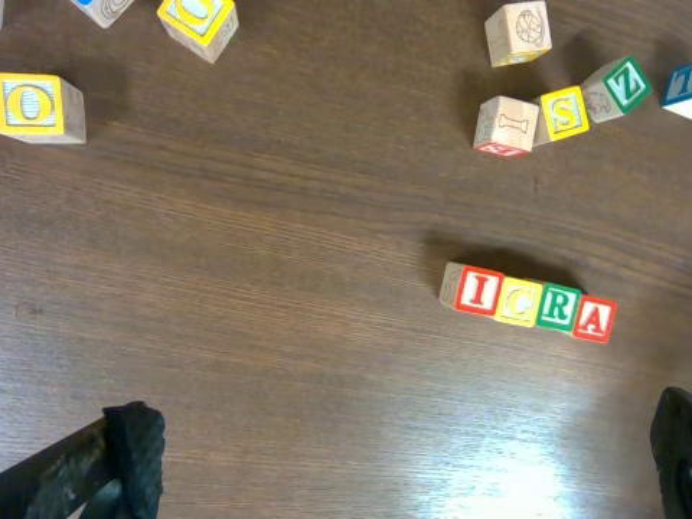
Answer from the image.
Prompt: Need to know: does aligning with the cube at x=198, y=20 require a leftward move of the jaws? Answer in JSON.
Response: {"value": true}

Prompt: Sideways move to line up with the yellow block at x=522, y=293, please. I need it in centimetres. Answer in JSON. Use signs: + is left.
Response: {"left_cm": -8.7}

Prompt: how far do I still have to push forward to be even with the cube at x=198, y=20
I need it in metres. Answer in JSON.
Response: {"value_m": 0.214}

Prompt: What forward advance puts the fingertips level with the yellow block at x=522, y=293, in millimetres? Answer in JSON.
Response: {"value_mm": 201}

